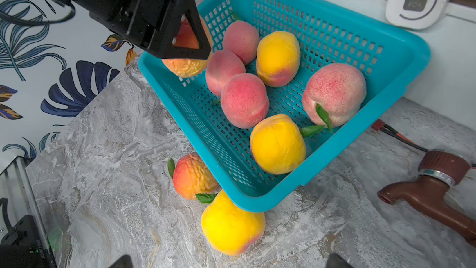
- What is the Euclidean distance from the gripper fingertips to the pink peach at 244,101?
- 0.225 meters.
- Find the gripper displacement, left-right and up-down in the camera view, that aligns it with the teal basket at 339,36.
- Right by 0.148 meters, up by 0.104 meters.
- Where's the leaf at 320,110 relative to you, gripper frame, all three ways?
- Right by 0.119 meters, up by 0.020 meters, forward by 0.201 meters.
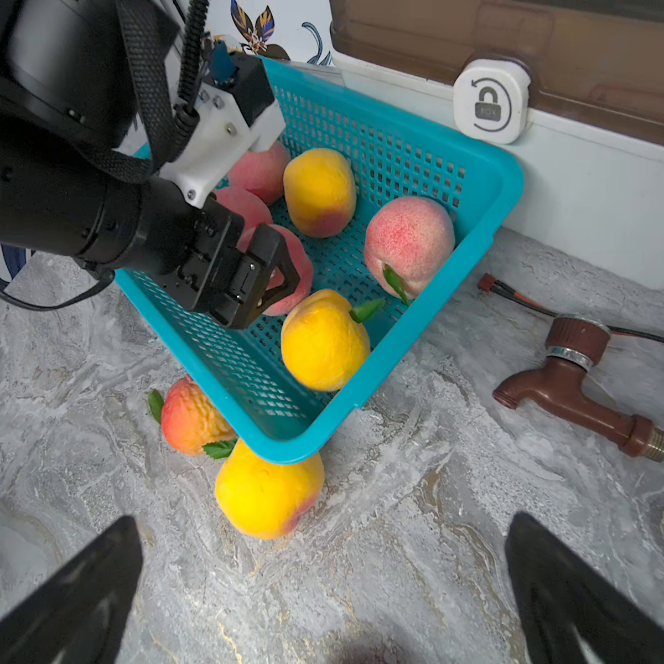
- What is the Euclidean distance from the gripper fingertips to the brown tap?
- 0.256 meters.
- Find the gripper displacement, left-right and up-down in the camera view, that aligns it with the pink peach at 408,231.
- Right by 0.060 meters, up by 0.020 meters.
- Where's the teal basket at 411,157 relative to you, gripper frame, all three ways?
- Right by 0.071 meters, up by 0.065 meters, forward by 0.288 meters.
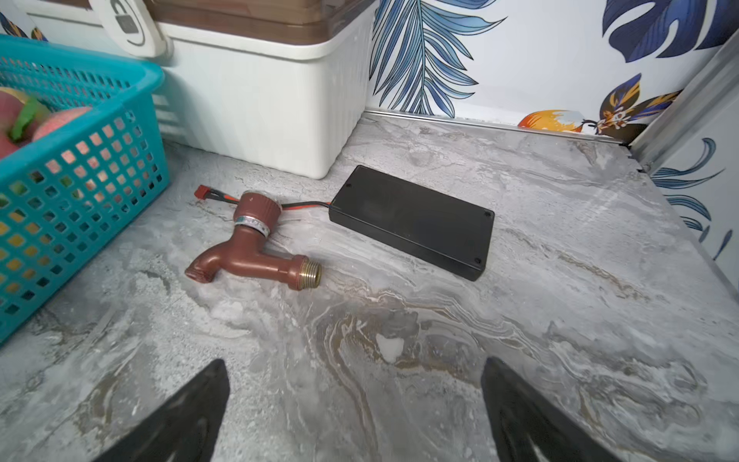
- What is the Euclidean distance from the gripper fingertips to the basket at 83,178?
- 0.241 meters.
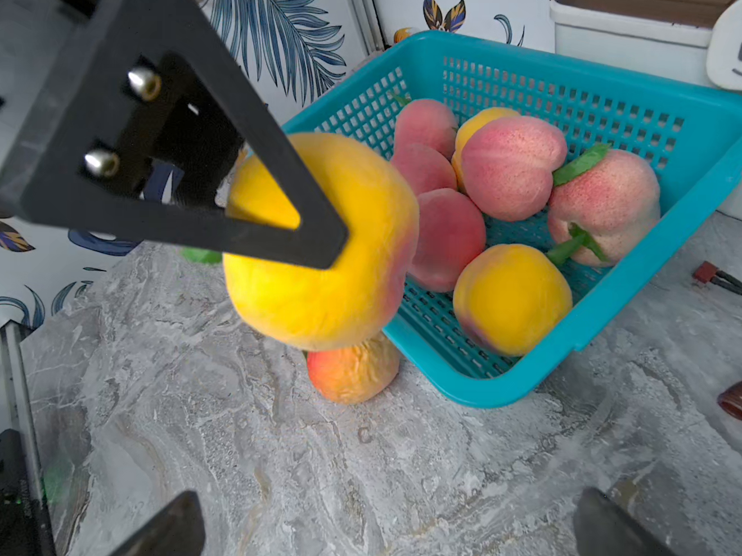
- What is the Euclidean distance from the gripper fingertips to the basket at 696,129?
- 0.306 meters.
